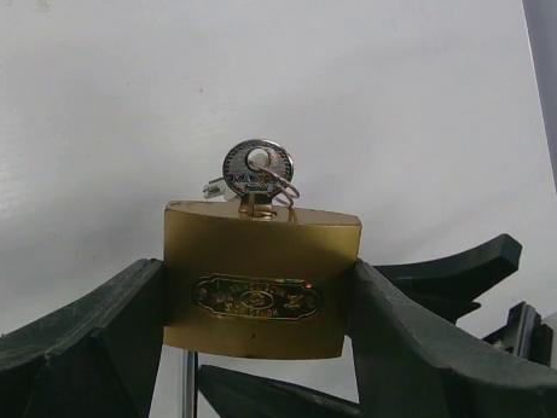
Q1. Say the depth of the spot at pixel [218, 284].
A: 3.3 cm
B: 26.6 cm
C: 13.3 cm
D: 6.6 cm
A1. C

Q2. How far is the spot at pixel [378, 346] from me, looking through this camera?
A: 27.1 cm
B: 6.2 cm
C: 16.6 cm
D: 10.1 cm
A2. D

Q3. How far does the spot at pixel [493, 203] lie from the point of view of this shot?
A: 19.2 cm
B: 29.2 cm
C: 44.4 cm
D: 12.6 cm
A3. C

Q4. Give me the range from the camera to the spot at pixel [468, 320].
A: 41.5 cm
B: 19.0 cm
C: 8.7 cm
A4. A

